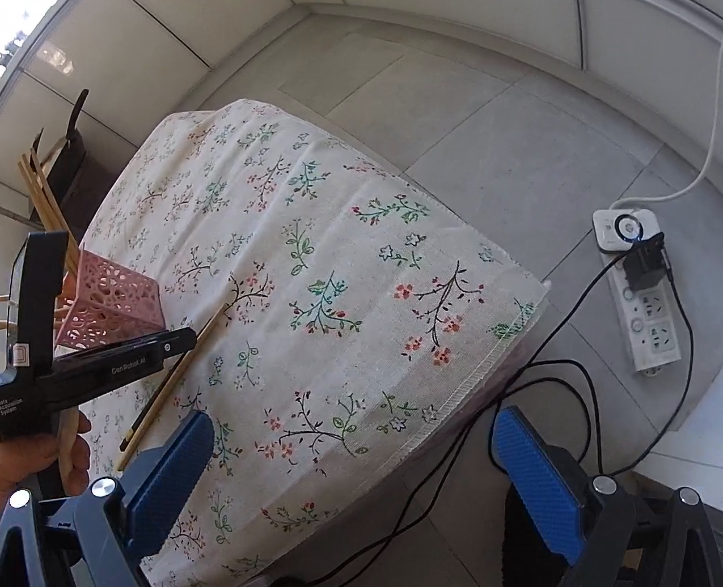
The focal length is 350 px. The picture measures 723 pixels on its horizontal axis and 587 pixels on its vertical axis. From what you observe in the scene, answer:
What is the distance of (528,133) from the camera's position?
49.7cm

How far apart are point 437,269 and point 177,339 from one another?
195mm

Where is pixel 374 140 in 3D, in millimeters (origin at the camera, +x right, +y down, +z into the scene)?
(26, -296, 632)

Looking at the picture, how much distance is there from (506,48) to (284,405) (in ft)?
2.43

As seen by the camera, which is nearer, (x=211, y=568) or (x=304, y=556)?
(x=211, y=568)

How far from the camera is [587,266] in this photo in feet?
1.30

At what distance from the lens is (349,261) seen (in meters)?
0.23

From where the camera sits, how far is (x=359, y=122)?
67.1 centimetres

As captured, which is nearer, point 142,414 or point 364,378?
point 364,378

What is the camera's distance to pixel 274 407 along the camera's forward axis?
0.718ft

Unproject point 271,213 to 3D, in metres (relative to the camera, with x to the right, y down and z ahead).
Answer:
(-0.073, -0.067, 0.276)

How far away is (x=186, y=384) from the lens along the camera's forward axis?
0.870 ft

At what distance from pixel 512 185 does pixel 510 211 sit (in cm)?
4.7

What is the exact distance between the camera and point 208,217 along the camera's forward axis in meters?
0.33

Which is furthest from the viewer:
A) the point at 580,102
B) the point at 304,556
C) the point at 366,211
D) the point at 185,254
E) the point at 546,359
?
the point at 580,102

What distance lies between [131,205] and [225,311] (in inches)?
12.33

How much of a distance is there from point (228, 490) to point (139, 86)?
1.31 metres

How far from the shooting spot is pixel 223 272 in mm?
286

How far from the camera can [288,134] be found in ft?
1.03

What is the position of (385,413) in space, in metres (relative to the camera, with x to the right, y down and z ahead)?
(0.014, 0.066, 0.185)

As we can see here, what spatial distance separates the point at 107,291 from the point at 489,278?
313 millimetres

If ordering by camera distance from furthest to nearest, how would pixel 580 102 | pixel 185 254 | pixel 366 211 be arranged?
pixel 580 102, pixel 185 254, pixel 366 211

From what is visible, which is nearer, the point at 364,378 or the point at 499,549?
the point at 364,378
